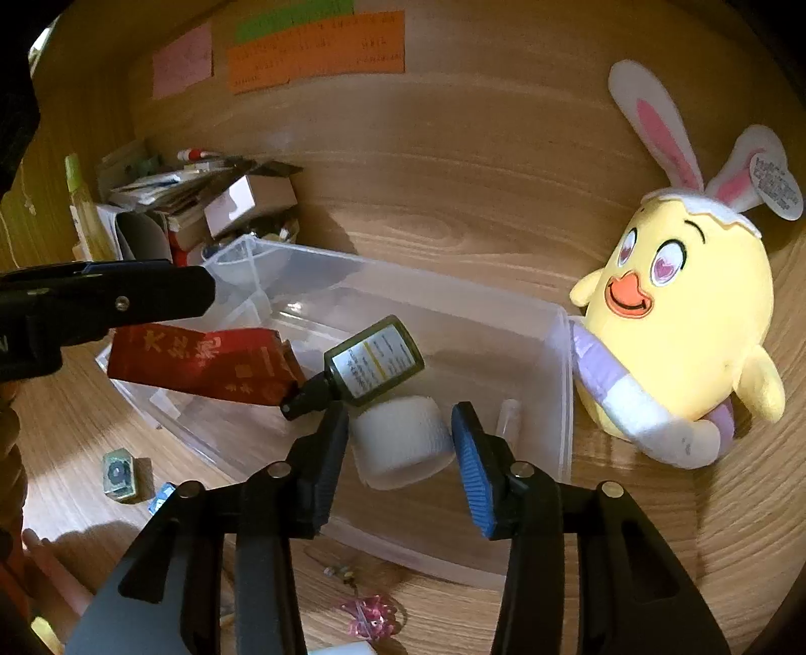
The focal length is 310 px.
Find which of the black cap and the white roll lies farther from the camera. black cap
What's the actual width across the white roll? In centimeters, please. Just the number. 3.7
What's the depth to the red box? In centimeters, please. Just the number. 16.4
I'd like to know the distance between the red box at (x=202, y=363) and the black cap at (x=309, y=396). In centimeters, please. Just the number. 7.2
